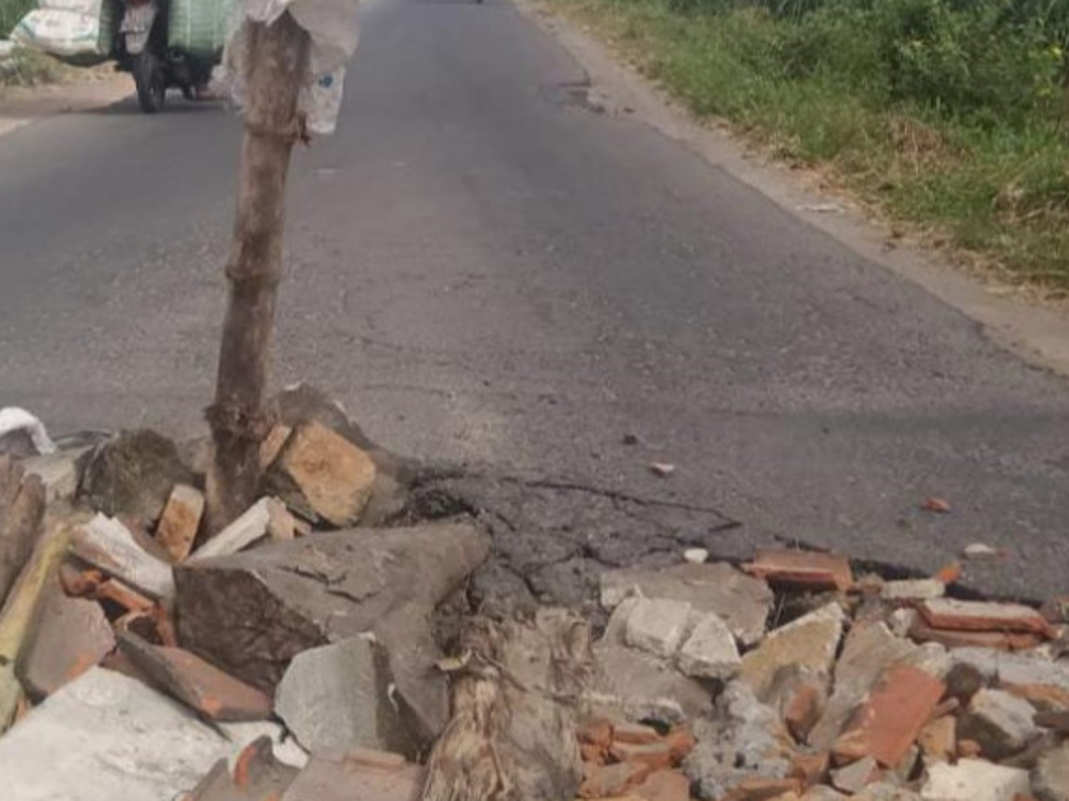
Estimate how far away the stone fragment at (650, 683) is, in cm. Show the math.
Endpoints: (590, 680), (711, 698)
True size ~ 24.8 cm
Size in pixels = sqrt((711 - 590)**2 + (698 - 680)**2) = 122 px
Focal length ~ 1750 px
Depth = focal length * true size / size in pixels = 1750 * 24.8 / 122 = 355.7 cm
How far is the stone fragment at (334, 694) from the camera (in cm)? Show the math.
Endpoints: (273, 712), (402, 712)
True size ~ 24.3 cm
Size in pixels = 402 - 273 = 129 px
Depth = focal length * true size / size in pixels = 1750 * 24.3 / 129 = 329.7 cm
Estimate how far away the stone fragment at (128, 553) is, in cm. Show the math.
Endpoints: (71, 525), (174, 582)
True size ~ 26.2 cm
Size in pixels = sqrt((174 - 71)**2 + (582 - 525)**2) = 118 px
Depth = focal length * true size / size in pixels = 1750 * 26.2 / 118 = 388.6 cm
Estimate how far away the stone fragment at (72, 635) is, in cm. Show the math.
Endpoints: (78, 597), (36, 701)
True size ~ 22.9 cm
Size in pixels = sqrt((78 - 36)**2 + (701 - 597)**2) = 112 px
Depth = focal length * true size / size in pixels = 1750 * 22.9 / 112 = 357.8 cm
